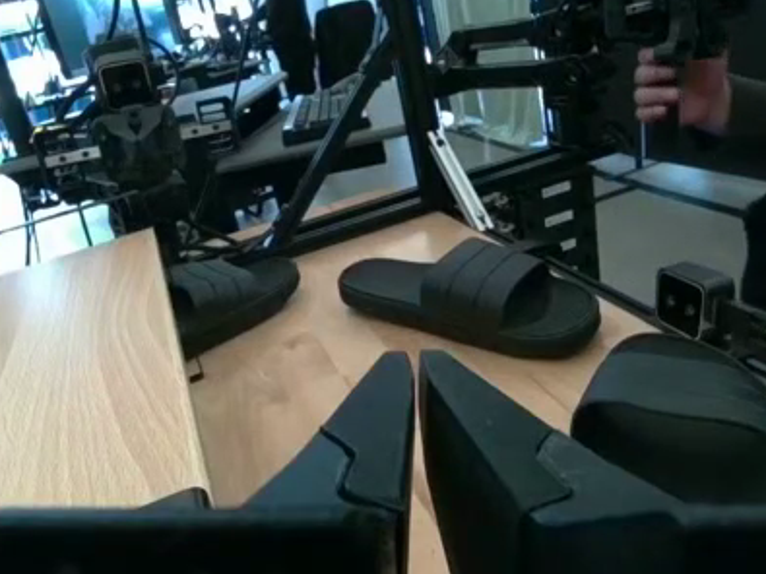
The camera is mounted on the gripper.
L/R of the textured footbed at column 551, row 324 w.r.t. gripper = right
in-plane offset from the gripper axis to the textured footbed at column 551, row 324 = 14.6 cm right / 15.7 cm down
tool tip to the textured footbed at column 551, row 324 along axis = 34.5 cm
